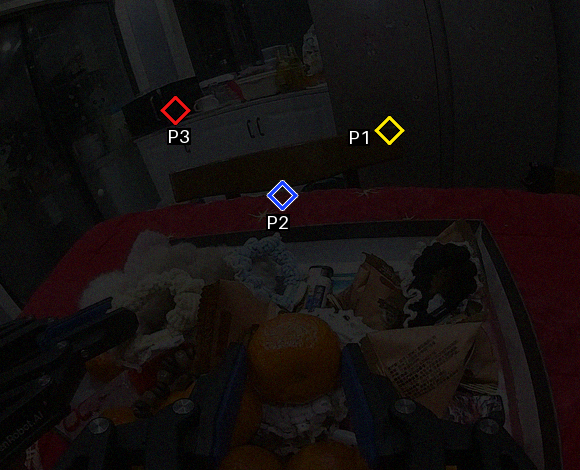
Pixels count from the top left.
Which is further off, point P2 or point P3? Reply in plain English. That's point P3.
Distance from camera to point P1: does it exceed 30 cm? yes
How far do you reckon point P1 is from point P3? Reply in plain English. The distance is about 148.8 cm.
